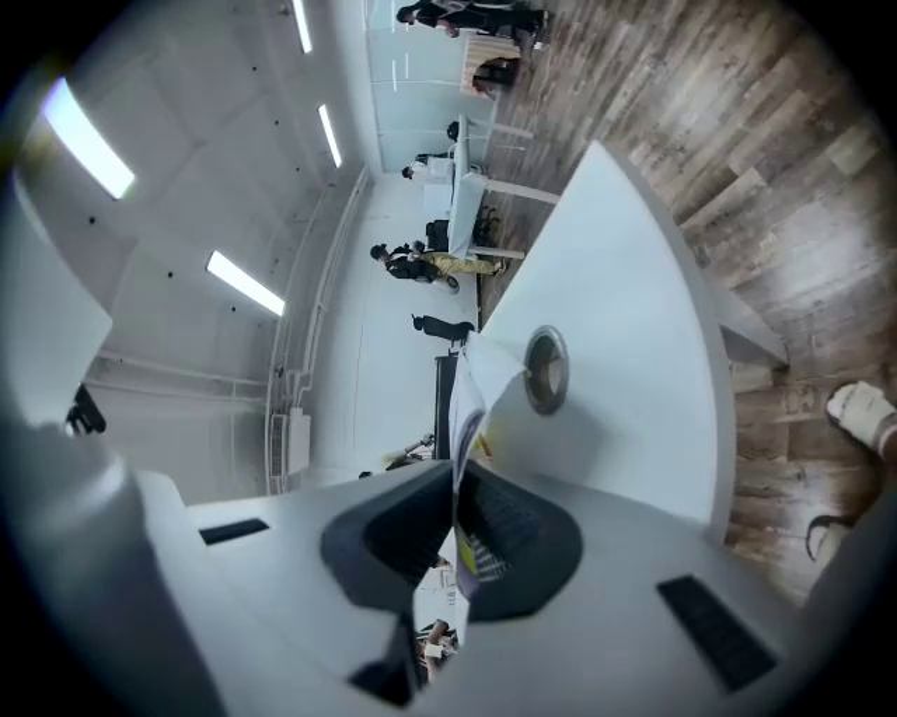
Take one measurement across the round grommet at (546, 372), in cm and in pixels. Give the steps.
True size ≈ 6.4 cm
Edges: (546, 326), (546, 415)
Apparent size = 415 - 326 = 89 px
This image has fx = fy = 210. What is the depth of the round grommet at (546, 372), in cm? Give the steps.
Distance from the camera = focal length * true size / apparent size = 210 * 6.4 / 89 = 15.1 cm
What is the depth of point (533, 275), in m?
0.176
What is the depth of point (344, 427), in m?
3.178
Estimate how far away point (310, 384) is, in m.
2.885
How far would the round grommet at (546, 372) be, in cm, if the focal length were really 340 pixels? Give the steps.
Distance from the camera = focal length * true size / apparent size = 340 * 6.4 / 89 = 24.4 cm
